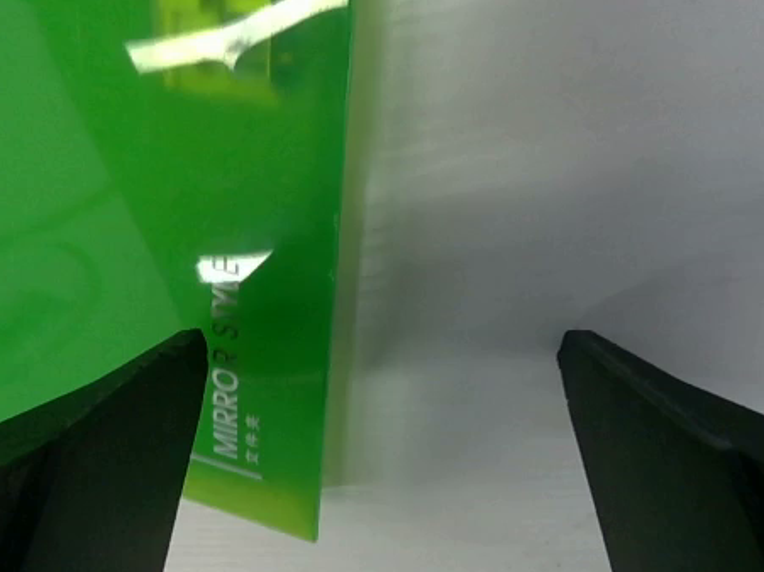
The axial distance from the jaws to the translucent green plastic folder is 1.9 inches.
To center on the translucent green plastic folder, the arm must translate left.
